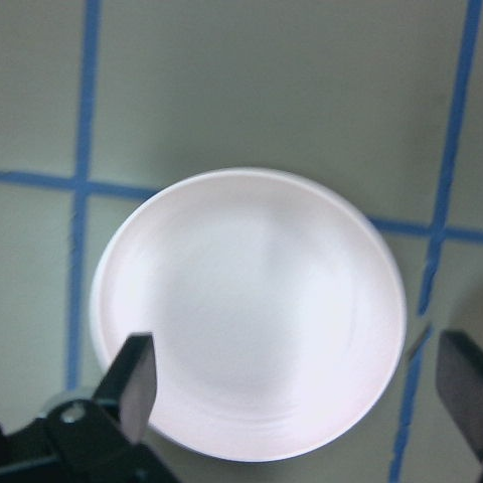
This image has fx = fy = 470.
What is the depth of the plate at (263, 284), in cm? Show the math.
Real size ≈ 22.6 cm
Edge pixels: (155, 196), (348, 429)
Size in pixels = √((348 - 155)² + (429 - 196)²) = 303 px
Distance = focal length × real size / size in pixels = 470 × 22.6 / 303 = 35.1 cm
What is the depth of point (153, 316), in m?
0.362
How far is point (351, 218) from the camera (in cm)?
35.0
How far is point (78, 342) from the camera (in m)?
0.375
